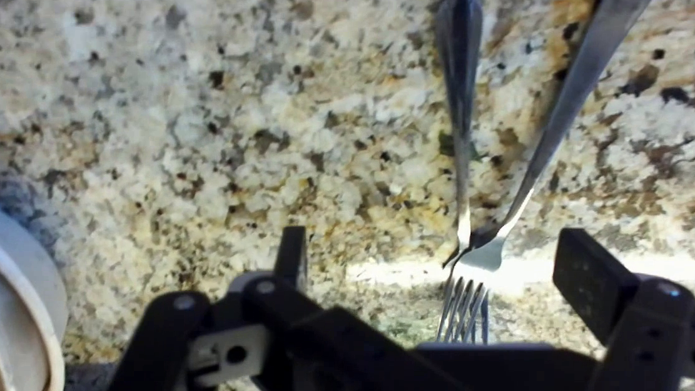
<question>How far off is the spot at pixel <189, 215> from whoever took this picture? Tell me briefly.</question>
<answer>Roughly 29.4 cm.</answer>
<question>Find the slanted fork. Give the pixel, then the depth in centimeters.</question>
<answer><569, 99>, 22.4 cm</answer>
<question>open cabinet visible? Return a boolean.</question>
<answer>False</answer>
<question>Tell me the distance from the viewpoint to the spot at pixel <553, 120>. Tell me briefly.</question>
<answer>Estimated at 22.9 cm.</answer>
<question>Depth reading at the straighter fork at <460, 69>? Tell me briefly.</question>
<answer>Somewhere near 22.5 cm.</answer>
